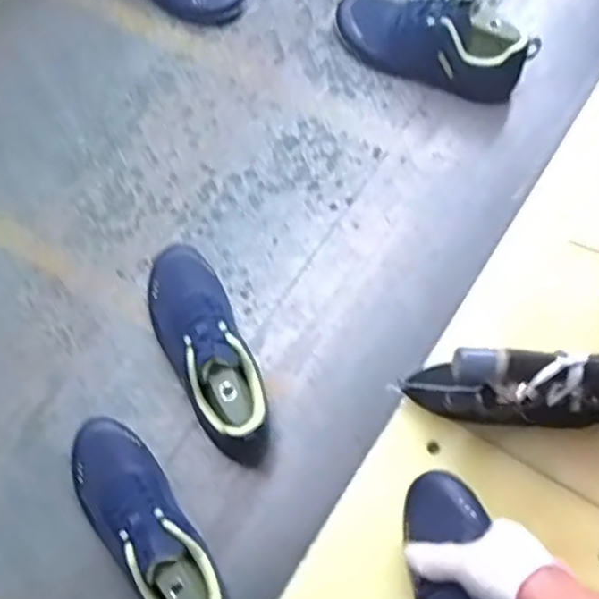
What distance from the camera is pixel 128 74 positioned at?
923 mm

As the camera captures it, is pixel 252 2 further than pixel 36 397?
Yes

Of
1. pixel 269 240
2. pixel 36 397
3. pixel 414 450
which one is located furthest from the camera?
pixel 269 240

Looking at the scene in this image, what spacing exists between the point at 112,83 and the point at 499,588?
781mm

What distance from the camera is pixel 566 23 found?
0.96 meters

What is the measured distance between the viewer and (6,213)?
2.713 feet

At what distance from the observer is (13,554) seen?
63.4 cm

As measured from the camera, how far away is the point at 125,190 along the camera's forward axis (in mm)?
833

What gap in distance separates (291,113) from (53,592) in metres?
0.64

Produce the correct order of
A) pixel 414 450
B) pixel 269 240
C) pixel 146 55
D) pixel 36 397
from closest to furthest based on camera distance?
pixel 414 450, pixel 36 397, pixel 269 240, pixel 146 55

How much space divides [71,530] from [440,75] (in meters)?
0.70

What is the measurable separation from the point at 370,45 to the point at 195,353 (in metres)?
0.50

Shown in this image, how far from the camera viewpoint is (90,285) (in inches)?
30.37

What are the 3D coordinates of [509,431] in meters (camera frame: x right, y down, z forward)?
(0.196, 0.125, 0.629)

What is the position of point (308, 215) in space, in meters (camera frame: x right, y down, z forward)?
(0.010, -0.099, 0.818)

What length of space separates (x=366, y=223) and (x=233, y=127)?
0.22 metres

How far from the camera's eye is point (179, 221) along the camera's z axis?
812mm

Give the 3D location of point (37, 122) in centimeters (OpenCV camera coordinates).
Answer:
(-34.5, -23.0, 89.0)

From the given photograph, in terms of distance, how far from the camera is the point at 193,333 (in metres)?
0.66

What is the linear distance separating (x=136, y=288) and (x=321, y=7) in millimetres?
487

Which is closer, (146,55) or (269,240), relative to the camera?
(269,240)

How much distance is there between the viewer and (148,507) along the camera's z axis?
58.8 cm

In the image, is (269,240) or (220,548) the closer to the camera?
(220,548)
